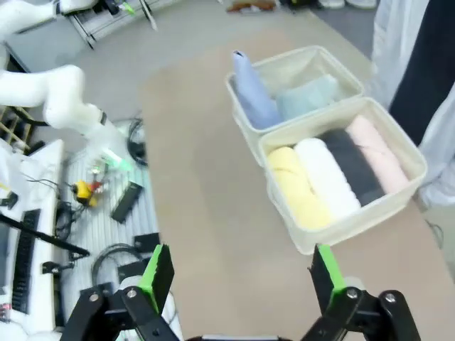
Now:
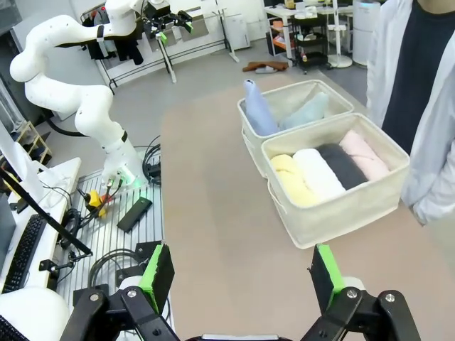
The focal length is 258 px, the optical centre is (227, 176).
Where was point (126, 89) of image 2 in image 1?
[104, 43]
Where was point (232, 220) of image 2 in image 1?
[230, 220]
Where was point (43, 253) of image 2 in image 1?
[42, 255]
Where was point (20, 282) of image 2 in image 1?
[25, 288]
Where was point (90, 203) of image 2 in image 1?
[79, 195]
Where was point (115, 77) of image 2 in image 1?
[92, 30]
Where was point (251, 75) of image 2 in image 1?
[236, 17]
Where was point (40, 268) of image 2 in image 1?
[43, 271]
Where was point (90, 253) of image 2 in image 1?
[87, 254]
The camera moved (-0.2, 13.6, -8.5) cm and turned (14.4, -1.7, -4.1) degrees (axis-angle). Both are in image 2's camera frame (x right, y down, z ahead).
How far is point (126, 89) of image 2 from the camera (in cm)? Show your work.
Match in image 1: (104, 43)
Lens distortion: too large to triangulate
Estimated depth ≈ 383.9 cm
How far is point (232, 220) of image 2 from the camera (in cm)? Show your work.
Match in image 1: (230, 220)
Lens distortion: small
Without the rotation = (230, 220) rotated by (-14.4, 1.7, 4.1) degrees = (232, 292)
Disparity in y = 292 - 220 = 72 px
Pixels from centre = 292 - 176 = 116 px
Depth = (focal length * move down - pixels from centre * move ahead) / disparity = (258 * 13.6 - 116 * (-8.5)) / 72 = (3508.8 - (-986)) / 72 = 4494.8 / 72 = 62.4 cm
